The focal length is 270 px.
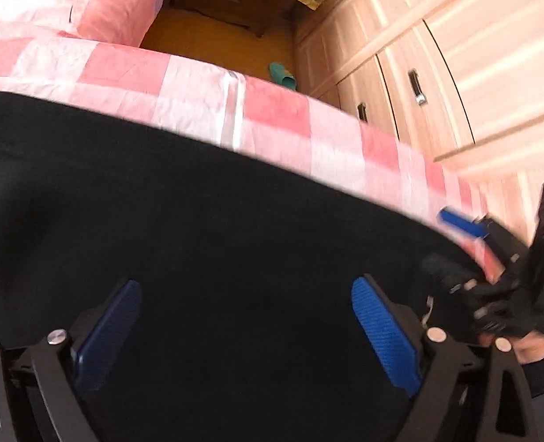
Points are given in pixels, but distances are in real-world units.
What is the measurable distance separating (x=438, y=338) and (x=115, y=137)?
17.6 cm

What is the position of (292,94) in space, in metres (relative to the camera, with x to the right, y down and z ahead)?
(0.018, -0.099, 0.199)

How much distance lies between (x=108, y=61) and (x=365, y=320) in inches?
8.17

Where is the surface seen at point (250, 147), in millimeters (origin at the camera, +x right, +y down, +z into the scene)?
(-14, -48, 174)

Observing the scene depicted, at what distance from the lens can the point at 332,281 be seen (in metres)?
0.190

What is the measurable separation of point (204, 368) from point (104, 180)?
0.395 feet

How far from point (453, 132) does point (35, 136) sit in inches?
26.98

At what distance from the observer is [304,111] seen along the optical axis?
202 millimetres

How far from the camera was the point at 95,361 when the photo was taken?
0.063m

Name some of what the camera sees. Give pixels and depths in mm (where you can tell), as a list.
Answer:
- light wooden wardrobe (470, 47)
- bed (285, 114): 192 mm
- black pants (161, 224): 140 mm

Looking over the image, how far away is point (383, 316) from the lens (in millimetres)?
88

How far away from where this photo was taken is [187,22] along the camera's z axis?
87.9cm

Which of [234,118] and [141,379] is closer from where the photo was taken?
[141,379]

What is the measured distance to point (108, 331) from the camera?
0.075 meters

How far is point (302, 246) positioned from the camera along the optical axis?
182mm

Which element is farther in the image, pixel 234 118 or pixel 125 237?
pixel 234 118

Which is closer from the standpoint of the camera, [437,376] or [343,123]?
[437,376]

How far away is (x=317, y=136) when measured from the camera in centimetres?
20.4
